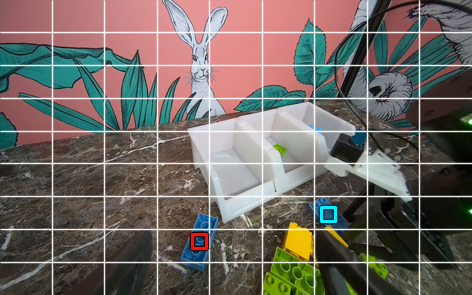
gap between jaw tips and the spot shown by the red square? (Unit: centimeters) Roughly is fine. 16 cm.
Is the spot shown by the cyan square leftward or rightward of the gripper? Right.
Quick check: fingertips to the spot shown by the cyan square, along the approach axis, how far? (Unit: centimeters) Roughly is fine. 13 cm.
